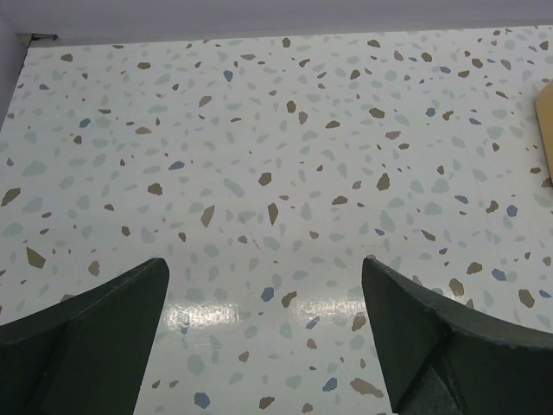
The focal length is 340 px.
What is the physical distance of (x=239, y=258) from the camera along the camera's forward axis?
0.36 meters

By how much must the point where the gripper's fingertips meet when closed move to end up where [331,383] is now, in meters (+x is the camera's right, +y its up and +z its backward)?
(0.054, -0.138, -0.166)

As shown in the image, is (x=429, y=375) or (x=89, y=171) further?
(x=89, y=171)

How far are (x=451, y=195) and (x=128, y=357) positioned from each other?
0.38 meters

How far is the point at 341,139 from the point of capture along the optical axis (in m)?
0.42

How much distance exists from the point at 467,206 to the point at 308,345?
239 mm

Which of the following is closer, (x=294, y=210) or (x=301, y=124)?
(x=294, y=210)

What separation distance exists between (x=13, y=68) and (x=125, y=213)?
0.32 m

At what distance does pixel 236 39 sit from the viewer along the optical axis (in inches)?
19.54

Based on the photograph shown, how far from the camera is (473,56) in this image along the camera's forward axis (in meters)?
0.48

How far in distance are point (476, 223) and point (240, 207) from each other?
268mm

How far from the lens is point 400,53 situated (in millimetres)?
483

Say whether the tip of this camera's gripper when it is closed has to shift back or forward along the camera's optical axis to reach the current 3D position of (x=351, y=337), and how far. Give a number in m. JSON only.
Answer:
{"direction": "forward", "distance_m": 0.182}

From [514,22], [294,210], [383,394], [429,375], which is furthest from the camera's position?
[514,22]

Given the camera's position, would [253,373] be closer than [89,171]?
Yes

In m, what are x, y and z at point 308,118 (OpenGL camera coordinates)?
(0.035, 0.120, -0.437)

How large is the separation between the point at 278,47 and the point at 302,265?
323mm

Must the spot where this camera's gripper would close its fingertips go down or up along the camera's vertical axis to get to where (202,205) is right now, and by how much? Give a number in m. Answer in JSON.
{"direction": "up", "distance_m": 0.030}

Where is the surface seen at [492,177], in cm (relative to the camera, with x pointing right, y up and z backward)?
(25.2, 3.9, -40.1)

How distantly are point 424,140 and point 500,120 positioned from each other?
110mm

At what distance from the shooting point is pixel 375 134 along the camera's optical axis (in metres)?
0.43

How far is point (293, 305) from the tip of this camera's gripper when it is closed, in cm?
20.9

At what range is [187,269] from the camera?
358mm

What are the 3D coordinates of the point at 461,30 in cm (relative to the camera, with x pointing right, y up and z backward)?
(27.1, 27.0, -50.1)

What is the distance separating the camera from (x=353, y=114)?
1.439 feet

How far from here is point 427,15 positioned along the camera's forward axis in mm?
509

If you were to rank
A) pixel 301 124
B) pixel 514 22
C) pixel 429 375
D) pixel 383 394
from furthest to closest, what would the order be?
pixel 514 22 > pixel 301 124 > pixel 383 394 > pixel 429 375
